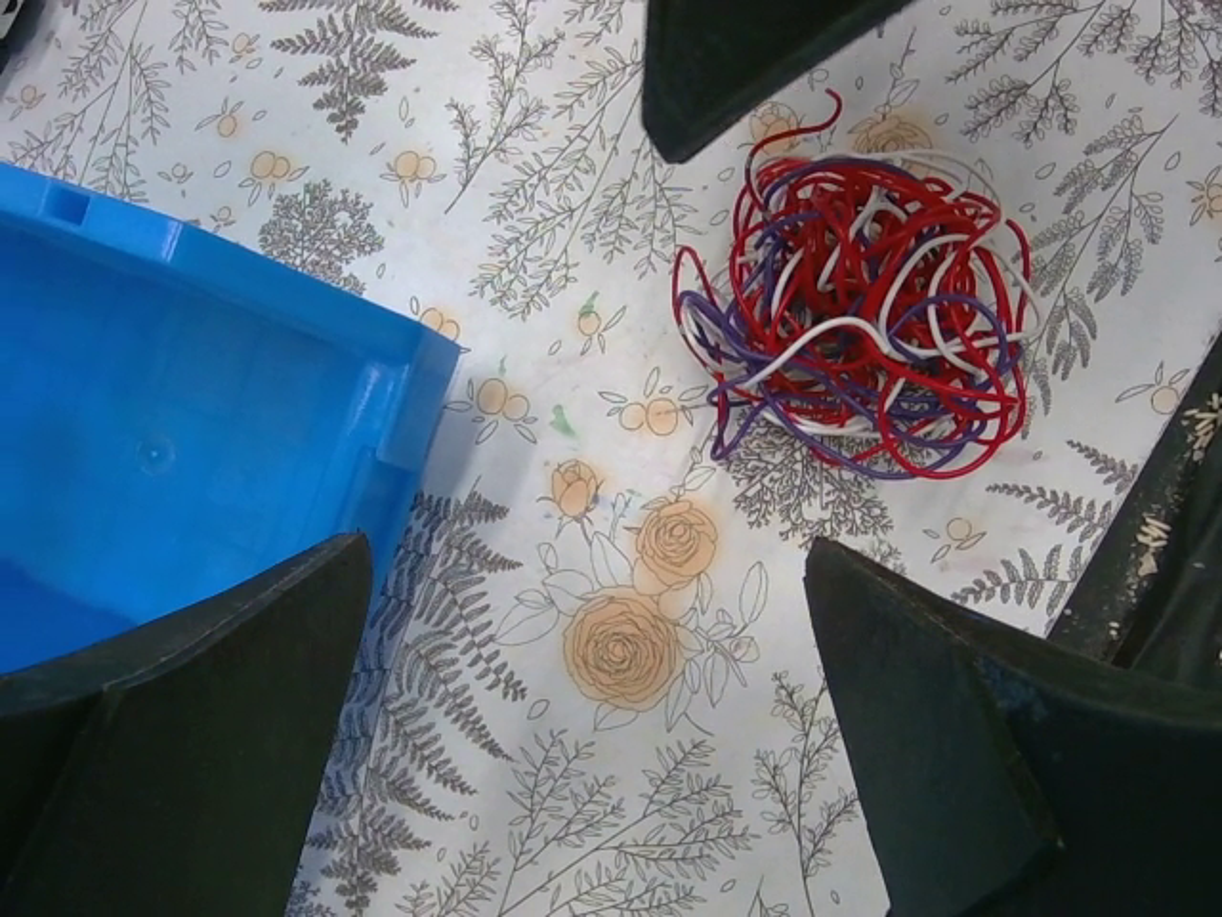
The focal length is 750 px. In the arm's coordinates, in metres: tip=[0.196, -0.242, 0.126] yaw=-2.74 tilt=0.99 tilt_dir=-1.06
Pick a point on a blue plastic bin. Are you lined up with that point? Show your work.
Blue plastic bin: at (214, 411)
Where the gripper would land if it went straight down: (642, 550)
Offset right in the picture ≈ -0.164 m
Offset up in the picture ≈ 0.051 m
Picture right, in the arm's axes = (cos(yaw), sin(yaw)) = (cos(-2.74), sin(-2.74)) = (-0.920, -0.391)
Picture up, in the arm's axes = (-sin(yaw), cos(yaw)) = (0.391, -0.920)
Move = offset right × picture right + offset up × picture up = -0.164 × (-0.920, -0.391) + 0.051 × (0.391, -0.920) = (0.171, 0.017) m
Goal = tip + move = (0.196, -0.242) + (0.171, 0.017) = (0.367, -0.225) m
Distance to move = √(0.171² + 0.017²) = 0.172 m
Lined up (within 0.02 m)? 0.172 ≥ 0.02, so no
